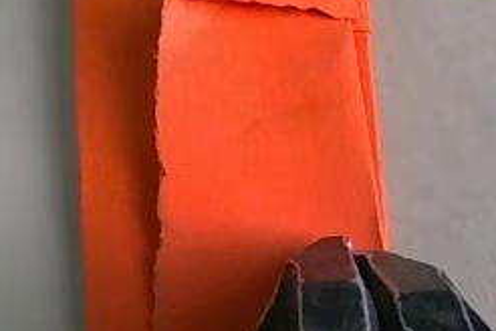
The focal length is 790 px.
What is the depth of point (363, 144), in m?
0.12
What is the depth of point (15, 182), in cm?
11.9
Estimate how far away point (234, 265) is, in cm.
10.7
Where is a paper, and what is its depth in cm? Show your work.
Location: (226, 97)
Endpoints: (81, 185), (379, 172)
Span in pixels = sqrt((379 - 81)^2 + (185 - 172)^2) = 298 px
Real span: about 4.4 cm
Depth = focal length * real span / span in pixels = 790 * 4.4 / 298 = 11.7 cm
